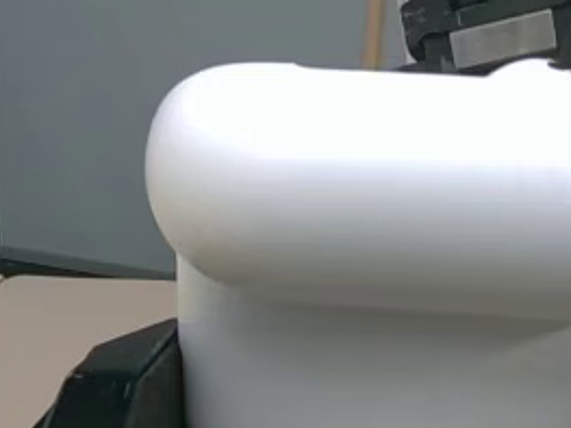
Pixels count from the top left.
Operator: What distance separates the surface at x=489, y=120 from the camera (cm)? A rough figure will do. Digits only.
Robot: 7
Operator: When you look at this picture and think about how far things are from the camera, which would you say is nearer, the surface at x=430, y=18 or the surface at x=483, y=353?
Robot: surface at x=483, y=353
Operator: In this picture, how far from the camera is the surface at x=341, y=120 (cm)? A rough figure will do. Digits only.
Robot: 8
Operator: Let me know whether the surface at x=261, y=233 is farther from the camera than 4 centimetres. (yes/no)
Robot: yes
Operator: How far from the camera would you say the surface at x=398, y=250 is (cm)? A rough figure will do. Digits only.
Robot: 7
